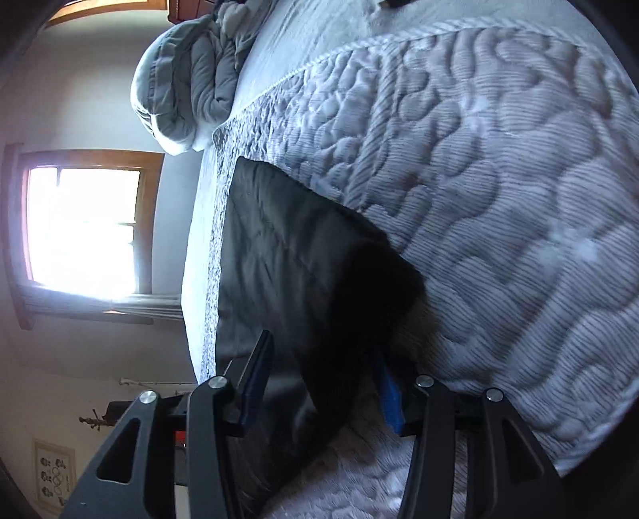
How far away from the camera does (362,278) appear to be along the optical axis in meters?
0.09

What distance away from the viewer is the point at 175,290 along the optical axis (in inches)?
81.21

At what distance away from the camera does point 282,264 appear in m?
0.12

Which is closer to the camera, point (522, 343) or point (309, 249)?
point (522, 343)

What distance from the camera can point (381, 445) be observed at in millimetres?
106

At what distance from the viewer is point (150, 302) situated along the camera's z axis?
1.87 m

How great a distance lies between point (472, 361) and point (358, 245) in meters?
0.06

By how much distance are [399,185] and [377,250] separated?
0.04 meters

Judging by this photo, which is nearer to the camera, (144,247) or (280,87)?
(280,87)

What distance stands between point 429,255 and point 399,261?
1.3 centimetres

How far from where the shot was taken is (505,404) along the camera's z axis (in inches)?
2.13

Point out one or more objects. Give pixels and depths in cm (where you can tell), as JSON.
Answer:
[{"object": "window", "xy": [84, 228]}, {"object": "pants", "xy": [288, 260], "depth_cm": 11.7}]

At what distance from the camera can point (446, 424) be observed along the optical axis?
0.173ft

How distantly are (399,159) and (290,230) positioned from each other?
0.214 ft

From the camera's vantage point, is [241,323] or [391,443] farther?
[241,323]

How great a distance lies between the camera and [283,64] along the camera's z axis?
0.755 ft

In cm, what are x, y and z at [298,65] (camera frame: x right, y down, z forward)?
(-2.2, -22.4, 19.5)

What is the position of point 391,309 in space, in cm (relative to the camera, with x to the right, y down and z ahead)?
(3.3, 1.7, 10.7)
